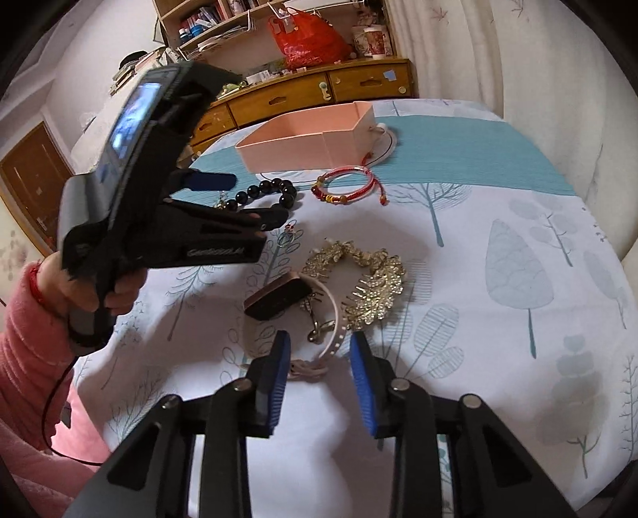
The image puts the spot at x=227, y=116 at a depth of 95.3 cm.
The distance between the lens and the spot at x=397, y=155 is 25.6 cm.
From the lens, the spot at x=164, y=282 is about 22.5 cm away.
